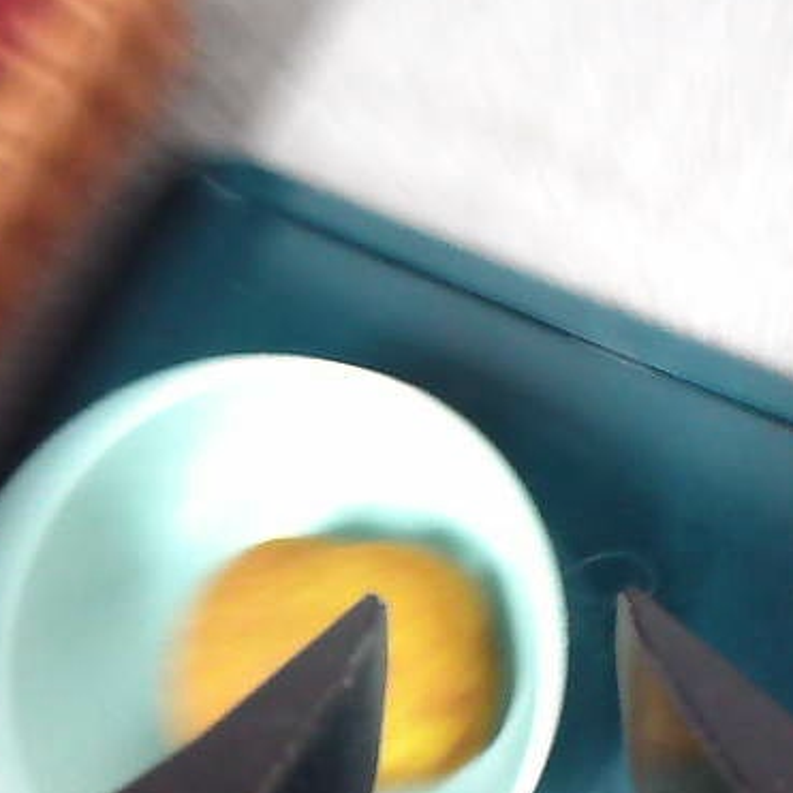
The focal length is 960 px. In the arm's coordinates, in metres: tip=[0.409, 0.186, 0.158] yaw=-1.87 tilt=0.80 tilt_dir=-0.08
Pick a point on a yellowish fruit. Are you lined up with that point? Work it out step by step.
Yellowish fruit: pixel (417, 633)
Going straight down, the gripper lands at: (568, 682)
Offset right in the image: about -0.032 m
Offset up in the image: about 0.012 m
Image right, in the arm's axes = (cos(yaw), sin(yaw)) = (cos(-1.87), sin(-1.87)) = (-0.295, -0.956)
Image up, in the arm's axes = (-sin(yaw), cos(yaw)) = (0.956, -0.295)
Move = offset right * image right + offset up * image up = -0.032 * (-0.295, -0.956) + 0.012 * (0.956, -0.295) = (0.021, 0.027) m
New position = tip + move = (0.409, 0.186) + (0.021, 0.027) = (0.430, 0.213) m
Distance to move = sqrt(0.021^2 + 0.027^2) = 0.034 m
Lined up (within 0.02 m)? 0.034 >= 0.02, so no
